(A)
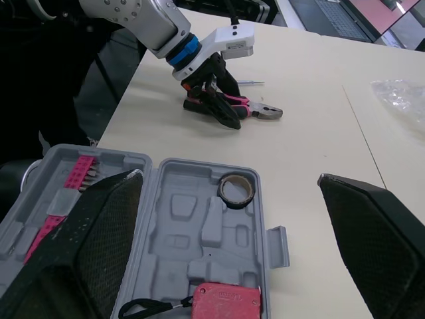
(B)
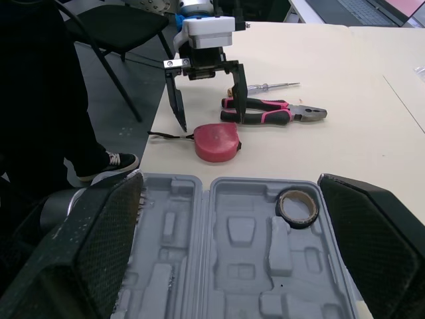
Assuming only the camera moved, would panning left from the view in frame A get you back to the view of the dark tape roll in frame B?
yes
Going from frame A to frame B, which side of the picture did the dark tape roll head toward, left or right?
right
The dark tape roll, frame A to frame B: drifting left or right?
right
